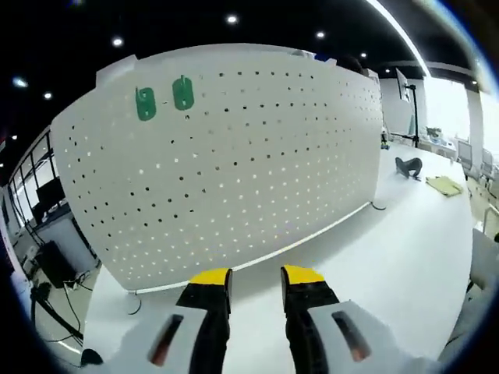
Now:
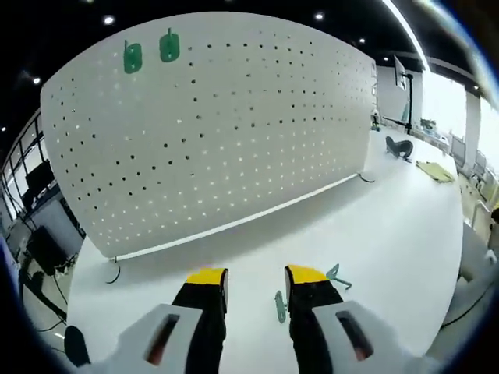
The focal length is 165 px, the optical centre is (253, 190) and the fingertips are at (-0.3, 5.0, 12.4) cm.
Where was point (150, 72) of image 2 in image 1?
[164, 118]
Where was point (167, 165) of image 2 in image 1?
[183, 198]
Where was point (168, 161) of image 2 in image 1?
[184, 194]
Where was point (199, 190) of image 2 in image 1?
[216, 223]
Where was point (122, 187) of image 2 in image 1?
[136, 217]
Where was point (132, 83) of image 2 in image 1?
[146, 129]
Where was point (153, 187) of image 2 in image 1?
[169, 219]
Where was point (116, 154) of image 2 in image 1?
[130, 186]
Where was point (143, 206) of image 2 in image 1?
[158, 237]
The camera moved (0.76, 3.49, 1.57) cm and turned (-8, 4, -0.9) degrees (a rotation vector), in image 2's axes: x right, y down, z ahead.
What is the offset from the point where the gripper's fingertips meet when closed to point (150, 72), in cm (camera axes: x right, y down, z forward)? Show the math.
In image 1: (164, 118)
Lens distortion: too large to triangulate
Depth by eye ≈ 13.5 cm
Right of the camera ≈ -12.8 cm
Down from the camera ≈ -14.9 cm
From the fingertips = (right, down, depth) - fingertips = (-12.8, -14.9, 13.5) - (-0.3, 5.0, 12.4) = (-12.5, -19.9, 1.1) cm
Would the fingertips close on that exact spot? no
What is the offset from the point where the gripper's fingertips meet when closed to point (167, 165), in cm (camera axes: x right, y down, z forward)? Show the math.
In image 1: (183, 198)
Lens distortion: too large to triangulate
Depth by eye ≈ 20.7 cm
Right of the camera ≈ -12.1 cm
Down from the camera ≈ -3.6 cm
From the fingertips = (right, down, depth) - fingertips = (-12.1, -3.6, 20.7) - (-0.3, 5.0, 12.4) = (-11.8, -8.6, 8.3) cm
Would the fingertips close on that exact spot? no
